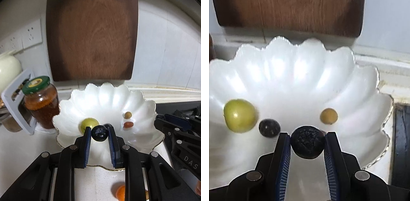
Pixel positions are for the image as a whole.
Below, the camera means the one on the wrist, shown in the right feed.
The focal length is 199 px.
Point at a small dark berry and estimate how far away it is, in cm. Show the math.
Pixel: (269, 128)
Endpoints: (258, 128), (280, 128)
Apparent size = 280 − 258 = 22 px
Physical size ≈ 2.8 cm
Distance from the camera = focal length × physical size / apparent size = 199 × 2.8 / 22 = 25.3 cm
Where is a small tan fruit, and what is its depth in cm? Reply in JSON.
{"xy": [329, 116], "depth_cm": 26.6}
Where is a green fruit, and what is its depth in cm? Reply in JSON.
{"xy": [240, 115], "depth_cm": 24.8}
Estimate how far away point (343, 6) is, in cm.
25.6
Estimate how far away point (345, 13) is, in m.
0.26
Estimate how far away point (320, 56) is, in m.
0.33
